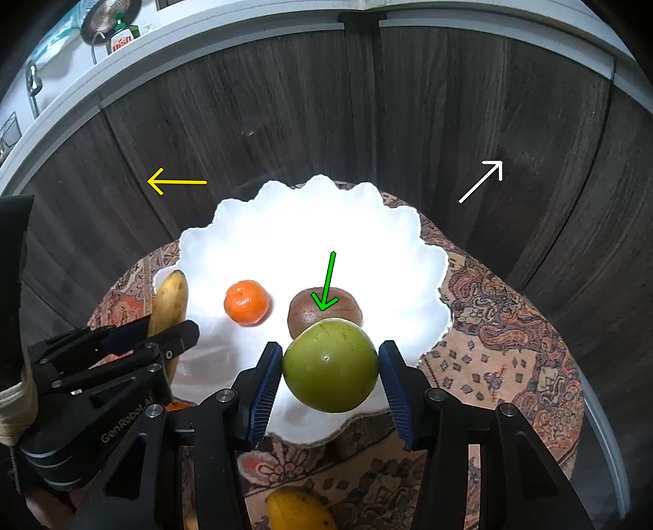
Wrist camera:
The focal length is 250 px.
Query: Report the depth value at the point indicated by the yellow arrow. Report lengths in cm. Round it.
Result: Approx. 31 centimeters.
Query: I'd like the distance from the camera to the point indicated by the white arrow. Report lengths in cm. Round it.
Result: Approx. 23 centimeters.
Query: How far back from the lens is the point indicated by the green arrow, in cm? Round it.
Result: Approx. 20 centimeters.
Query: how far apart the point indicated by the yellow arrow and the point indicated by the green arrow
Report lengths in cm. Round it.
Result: Approx. 36 centimeters.
